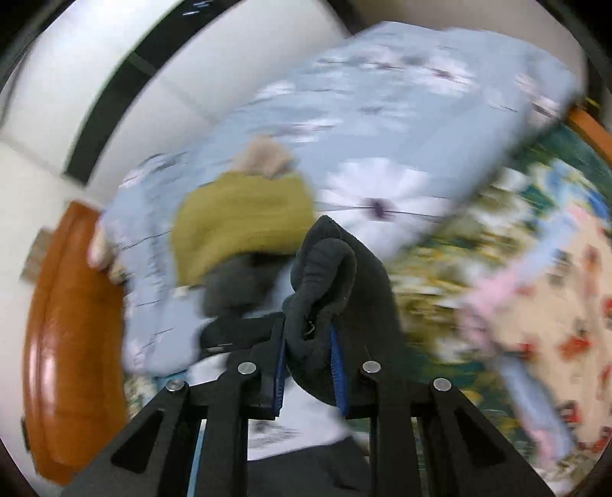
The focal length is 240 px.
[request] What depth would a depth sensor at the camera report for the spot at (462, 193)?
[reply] 11.2 inches
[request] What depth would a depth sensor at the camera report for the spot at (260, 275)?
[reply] 13.7 inches
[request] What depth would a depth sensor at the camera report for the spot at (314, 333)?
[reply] 4.1 inches
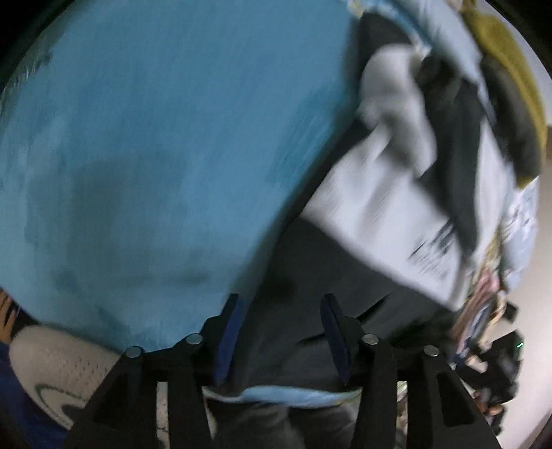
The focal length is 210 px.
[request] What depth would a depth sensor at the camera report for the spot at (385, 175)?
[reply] 5.6 inches
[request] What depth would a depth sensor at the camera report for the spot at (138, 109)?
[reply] 3.8 inches
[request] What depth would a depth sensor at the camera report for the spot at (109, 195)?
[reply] 4.2 inches
